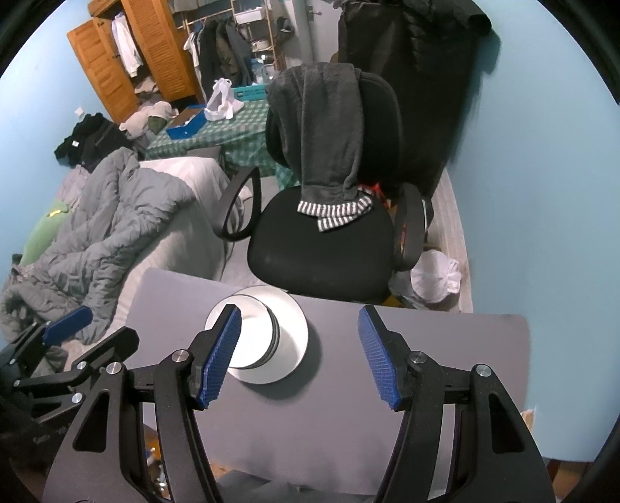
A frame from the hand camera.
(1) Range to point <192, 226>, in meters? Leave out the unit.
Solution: 1.008
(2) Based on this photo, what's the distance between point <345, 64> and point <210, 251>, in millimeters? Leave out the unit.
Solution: 1023
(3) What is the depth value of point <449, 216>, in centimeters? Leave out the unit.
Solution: 89.4
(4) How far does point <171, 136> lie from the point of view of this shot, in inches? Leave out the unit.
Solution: 54.4
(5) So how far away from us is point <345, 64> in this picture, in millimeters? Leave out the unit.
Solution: 515
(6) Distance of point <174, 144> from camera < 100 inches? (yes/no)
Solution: Yes
